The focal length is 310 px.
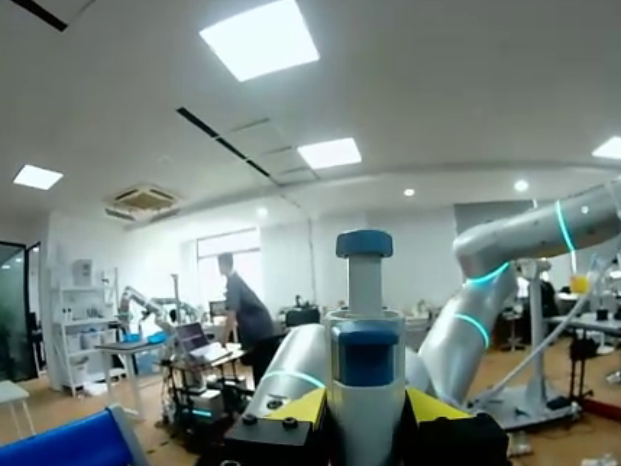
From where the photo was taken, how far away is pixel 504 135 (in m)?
2.77

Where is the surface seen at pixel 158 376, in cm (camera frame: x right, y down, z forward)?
(-244.5, 207.3, 395.6)

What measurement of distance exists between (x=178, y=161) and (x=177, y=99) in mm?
1103

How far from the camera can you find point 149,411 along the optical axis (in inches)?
101.15

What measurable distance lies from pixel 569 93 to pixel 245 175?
3.63 m

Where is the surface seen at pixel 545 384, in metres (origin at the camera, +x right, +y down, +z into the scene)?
(1.820, 1.159, 1.676)

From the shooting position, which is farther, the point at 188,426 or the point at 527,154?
the point at 527,154

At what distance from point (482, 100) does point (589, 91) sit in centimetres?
106.7

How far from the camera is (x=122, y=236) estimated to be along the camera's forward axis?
15.641ft

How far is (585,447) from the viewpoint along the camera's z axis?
0.92 meters

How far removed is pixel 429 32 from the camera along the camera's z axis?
5.087ft

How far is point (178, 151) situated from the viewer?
2853 millimetres

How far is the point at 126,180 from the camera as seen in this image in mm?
3225

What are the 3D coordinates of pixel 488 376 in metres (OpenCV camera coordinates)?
(1.985, 1.610, 2.771)

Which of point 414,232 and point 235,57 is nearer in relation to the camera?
point 235,57

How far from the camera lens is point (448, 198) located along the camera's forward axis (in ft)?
15.63

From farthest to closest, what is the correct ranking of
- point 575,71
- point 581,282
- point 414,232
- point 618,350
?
1. point 414,232
2. point 581,282
3. point 618,350
4. point 575,71

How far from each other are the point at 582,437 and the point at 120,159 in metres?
4.59

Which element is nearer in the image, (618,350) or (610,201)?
(610,201)

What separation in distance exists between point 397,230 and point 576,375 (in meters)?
3.73

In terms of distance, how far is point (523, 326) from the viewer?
372.4 centimetres

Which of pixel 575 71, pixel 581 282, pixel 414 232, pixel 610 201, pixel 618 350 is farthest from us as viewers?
pixel 414 232

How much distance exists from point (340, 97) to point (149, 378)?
450.8cm
